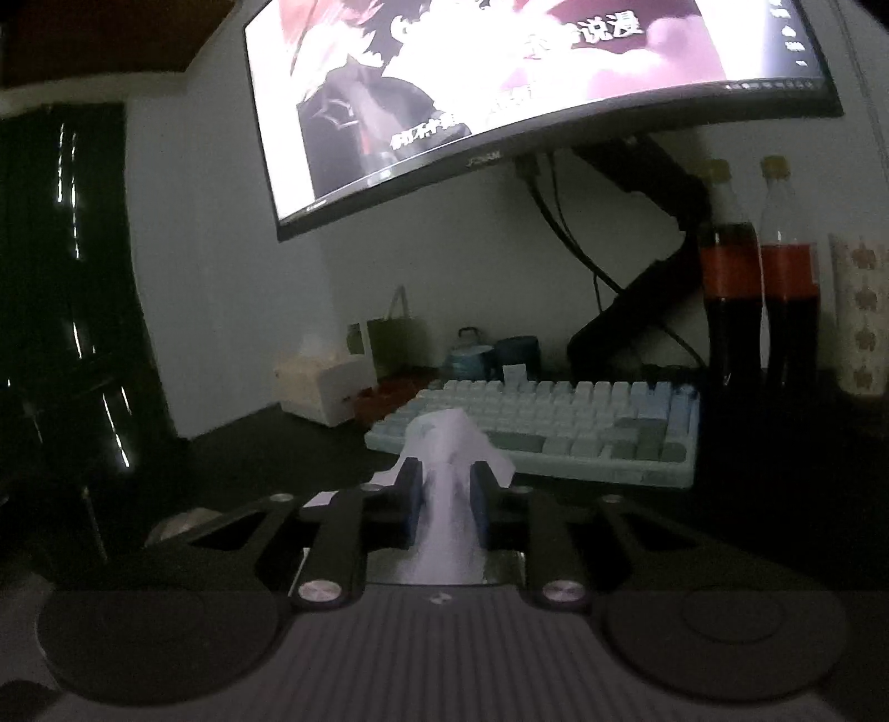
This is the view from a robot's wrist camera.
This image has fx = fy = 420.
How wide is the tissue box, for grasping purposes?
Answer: About 3 inches.
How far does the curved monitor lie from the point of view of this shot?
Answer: Estimated at 14 inches.
